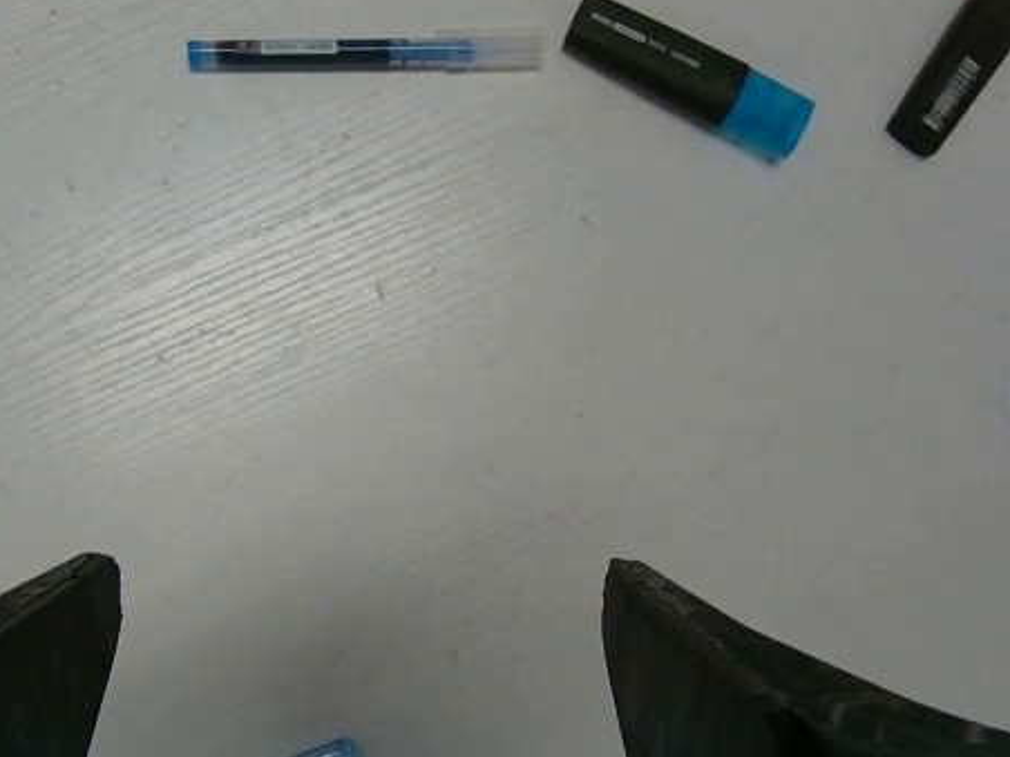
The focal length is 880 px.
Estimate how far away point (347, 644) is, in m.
0.359
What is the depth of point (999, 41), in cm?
36.5
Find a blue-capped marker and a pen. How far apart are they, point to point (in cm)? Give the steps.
Blue-capped marker: at (713, 90), depth ~ 35.2 cm
Pen: at (510, 48), depth ~ 35.6 cm
Gap across the image ~ 8.4 cm
Depth gap = 35.6 - 35.2 = 0.4 cm
Distance = sqrt(gap across the image**2 + depth gap**2) = sqrt(8.4**2 + 0.4**2) = 8.4 cm
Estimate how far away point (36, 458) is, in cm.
34.2
